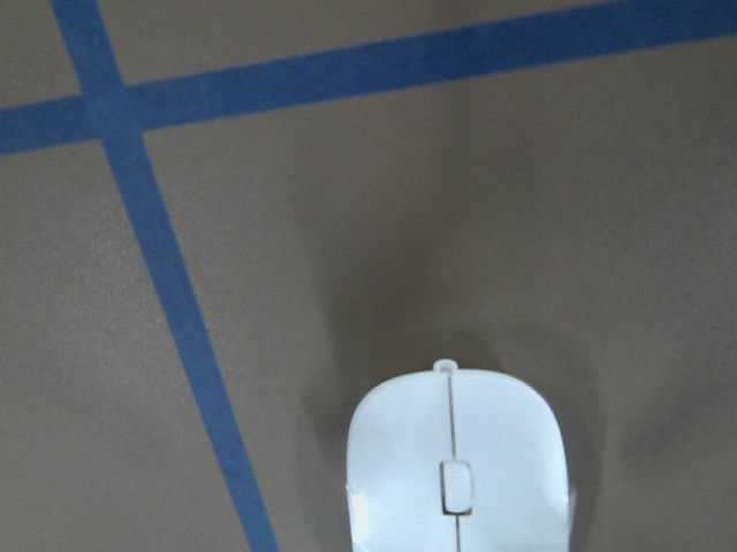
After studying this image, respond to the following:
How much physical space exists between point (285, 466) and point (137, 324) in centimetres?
6.5

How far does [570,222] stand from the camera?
13.2cm

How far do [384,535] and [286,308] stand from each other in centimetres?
6.7

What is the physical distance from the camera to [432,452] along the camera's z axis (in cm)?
13.9

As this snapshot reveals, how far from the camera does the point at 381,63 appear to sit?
0.387ft

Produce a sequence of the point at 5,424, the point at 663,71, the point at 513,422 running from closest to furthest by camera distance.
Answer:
the point at 663,71, the point at 513,422, the point at 5,424

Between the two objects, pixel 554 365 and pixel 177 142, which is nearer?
pixel 177 142

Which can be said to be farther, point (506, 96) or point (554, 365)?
point (554, 365)

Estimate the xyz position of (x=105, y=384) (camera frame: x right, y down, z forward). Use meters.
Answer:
(-0.079, 0.032, 0.161)

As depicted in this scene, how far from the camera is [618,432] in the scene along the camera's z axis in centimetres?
16.0

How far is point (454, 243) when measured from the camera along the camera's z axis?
136mm

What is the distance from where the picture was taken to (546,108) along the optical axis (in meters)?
0.12

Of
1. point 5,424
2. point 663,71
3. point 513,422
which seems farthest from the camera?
point 5,424

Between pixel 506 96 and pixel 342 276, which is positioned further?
pixel 342 276

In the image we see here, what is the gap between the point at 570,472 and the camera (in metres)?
0.17

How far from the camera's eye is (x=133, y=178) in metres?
0.13

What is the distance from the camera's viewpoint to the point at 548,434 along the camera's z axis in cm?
13.8

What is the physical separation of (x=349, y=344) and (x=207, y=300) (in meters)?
0.04

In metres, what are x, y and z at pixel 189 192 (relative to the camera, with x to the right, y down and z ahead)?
(-0.045, -0.021, 0.134)

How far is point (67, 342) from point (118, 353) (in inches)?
0.58

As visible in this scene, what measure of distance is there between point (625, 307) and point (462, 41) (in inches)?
3.16

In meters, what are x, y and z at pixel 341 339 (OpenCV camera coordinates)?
(-0.008, 0.017, 0.150)

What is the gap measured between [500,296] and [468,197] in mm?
29
